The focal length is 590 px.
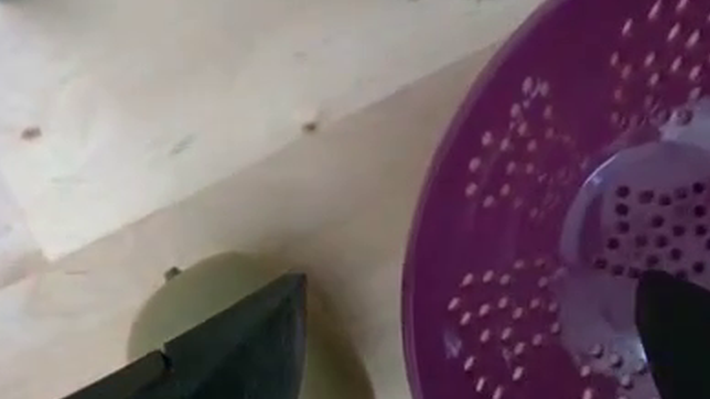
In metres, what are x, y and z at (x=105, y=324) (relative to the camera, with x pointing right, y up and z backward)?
(-0.076, -0.038, -0.190)

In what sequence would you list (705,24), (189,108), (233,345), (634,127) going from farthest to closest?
1. (189,108)
2. (634,127)
3. (705,24)
4. (233,345)

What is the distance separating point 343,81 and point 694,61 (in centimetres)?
9.5

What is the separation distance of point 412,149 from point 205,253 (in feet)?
0.229

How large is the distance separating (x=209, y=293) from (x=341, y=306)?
1.86 inches

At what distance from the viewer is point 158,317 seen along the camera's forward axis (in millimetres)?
149

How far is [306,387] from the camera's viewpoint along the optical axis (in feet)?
0.480

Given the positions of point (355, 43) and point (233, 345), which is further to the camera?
point (355, 43)

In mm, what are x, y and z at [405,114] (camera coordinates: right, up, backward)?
(15, 25, -174)

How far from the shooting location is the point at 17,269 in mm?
190

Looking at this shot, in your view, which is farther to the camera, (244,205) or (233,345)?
(244,205)

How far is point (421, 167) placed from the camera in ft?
0.575

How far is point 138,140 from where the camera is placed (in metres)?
0.181

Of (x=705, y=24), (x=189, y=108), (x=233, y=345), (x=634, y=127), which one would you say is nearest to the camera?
(x=233, y=345)

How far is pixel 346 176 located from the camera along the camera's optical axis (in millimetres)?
178

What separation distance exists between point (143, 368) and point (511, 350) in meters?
0.110

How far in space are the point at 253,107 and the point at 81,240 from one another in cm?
6.6

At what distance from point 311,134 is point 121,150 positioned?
0.186ft

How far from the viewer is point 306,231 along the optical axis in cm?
18.1

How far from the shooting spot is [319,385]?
14.8cm

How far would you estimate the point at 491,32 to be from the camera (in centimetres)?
16.8

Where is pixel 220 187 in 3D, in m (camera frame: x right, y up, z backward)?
(-0.039, 0.004, -0.181)
